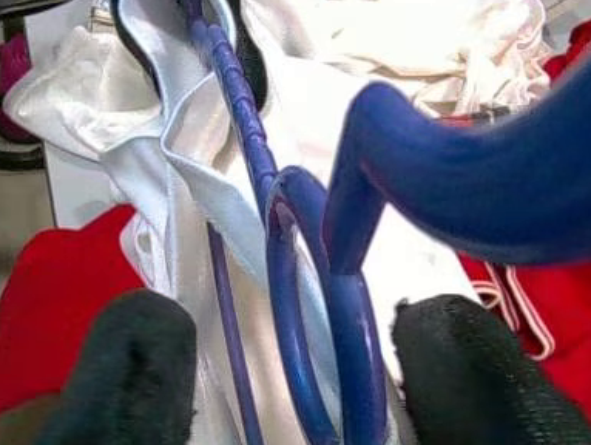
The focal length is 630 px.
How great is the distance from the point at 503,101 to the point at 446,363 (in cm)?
38.1

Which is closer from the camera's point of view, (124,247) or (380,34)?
(124,247)

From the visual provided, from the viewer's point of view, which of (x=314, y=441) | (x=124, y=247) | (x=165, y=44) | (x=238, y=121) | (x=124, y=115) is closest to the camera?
(x=314, y=441)

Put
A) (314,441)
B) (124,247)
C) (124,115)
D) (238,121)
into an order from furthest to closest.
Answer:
(124,115)
(124,247)
(238,121)
(314,441)

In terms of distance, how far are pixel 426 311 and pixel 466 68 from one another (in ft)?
1.28

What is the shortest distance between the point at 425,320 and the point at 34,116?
0.37 meters

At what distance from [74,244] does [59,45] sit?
0.565 ft

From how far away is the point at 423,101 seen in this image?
44.2 cm

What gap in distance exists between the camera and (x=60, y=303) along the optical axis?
304 millimetres

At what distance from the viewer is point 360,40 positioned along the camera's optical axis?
1.487ft

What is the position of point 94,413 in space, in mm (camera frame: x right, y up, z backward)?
(-22, -20, -64)

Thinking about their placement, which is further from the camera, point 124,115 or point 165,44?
point 124,115

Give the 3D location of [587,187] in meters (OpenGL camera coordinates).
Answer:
(0.020, 0.002, -0.043)

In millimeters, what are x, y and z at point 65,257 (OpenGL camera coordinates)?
(-121, -19, -318)

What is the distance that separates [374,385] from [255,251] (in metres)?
0.05

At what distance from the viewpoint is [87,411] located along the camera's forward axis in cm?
6.4

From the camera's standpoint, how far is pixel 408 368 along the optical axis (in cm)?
8.4

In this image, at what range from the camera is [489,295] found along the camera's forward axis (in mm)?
353

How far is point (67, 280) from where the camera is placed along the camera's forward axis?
0.31m

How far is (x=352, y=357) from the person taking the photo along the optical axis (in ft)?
0.26

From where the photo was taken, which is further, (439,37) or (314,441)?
(439,37)

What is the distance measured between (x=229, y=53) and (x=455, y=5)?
38.8 cm

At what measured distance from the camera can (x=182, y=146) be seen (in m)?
0.14
